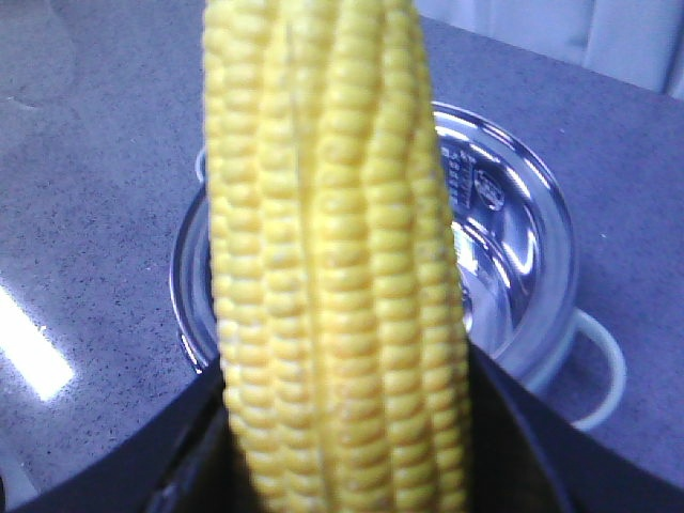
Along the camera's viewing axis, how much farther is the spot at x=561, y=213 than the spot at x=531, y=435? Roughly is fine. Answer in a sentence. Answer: The camera's distance to the spot at x=561, y=213 is greater than its distance to the spot at x=531, y=435 by 23 cm.
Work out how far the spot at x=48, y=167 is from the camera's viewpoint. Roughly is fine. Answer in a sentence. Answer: Along the camera's viewing axis, the spot at x=48, y=167 is 60 cm out.
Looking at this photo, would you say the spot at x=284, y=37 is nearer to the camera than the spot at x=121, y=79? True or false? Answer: true
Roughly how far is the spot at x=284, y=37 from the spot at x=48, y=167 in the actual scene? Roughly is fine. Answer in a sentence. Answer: The straight-line distance between the spot at x=284, y=37 and the spot at x=48, y=167 is 61 cm.
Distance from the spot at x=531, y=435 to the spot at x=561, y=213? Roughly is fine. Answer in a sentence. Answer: The Euclidean distance from the spot at x=561, y=213 to the spot at x=531, y=435 measures 25 cm.
